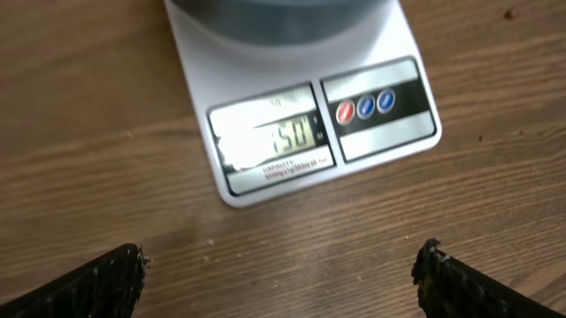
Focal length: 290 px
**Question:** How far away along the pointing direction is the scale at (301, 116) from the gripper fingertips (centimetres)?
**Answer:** 10.3 cm

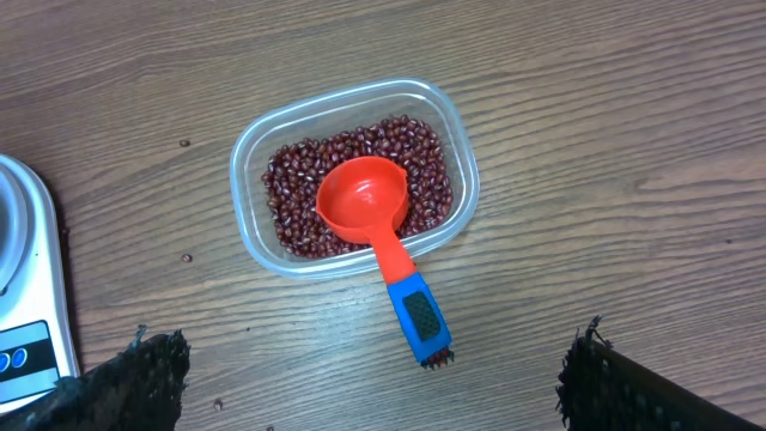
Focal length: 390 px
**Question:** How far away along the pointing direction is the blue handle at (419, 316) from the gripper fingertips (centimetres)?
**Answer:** 9.5 cm

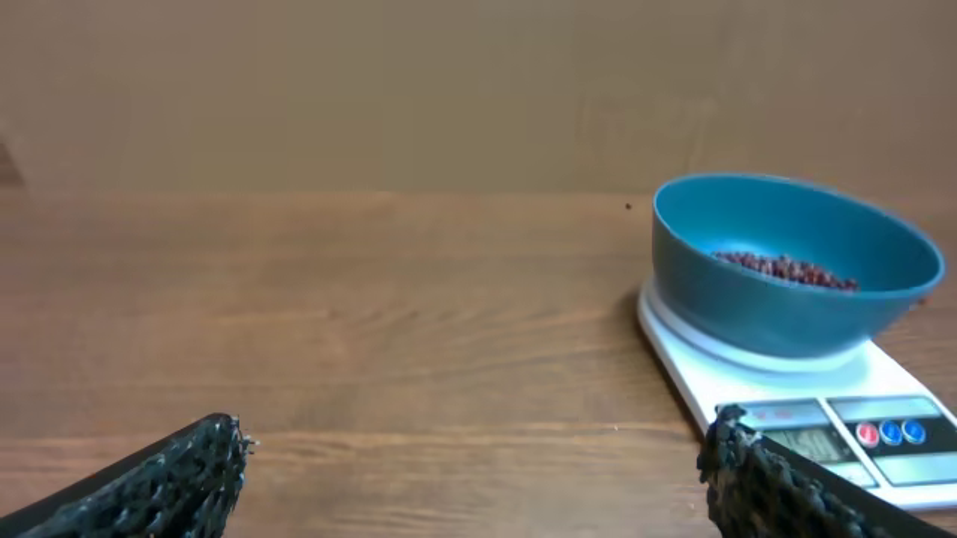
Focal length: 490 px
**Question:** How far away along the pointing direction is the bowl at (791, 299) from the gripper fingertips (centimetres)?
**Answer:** 15.6 cm

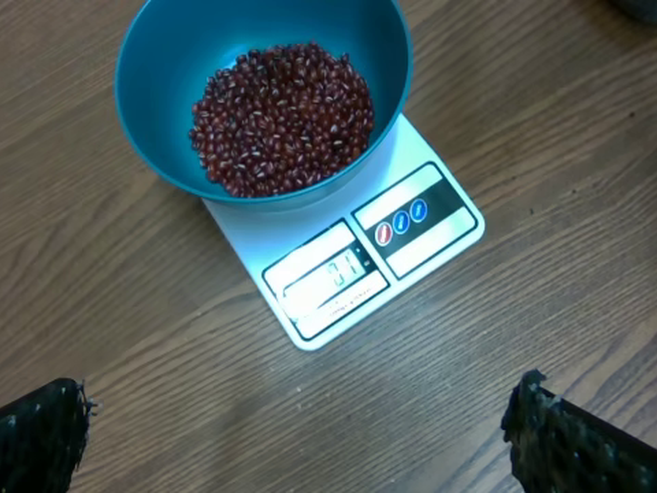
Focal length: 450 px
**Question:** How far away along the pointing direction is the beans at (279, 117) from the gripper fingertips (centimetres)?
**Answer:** 22.6 cm

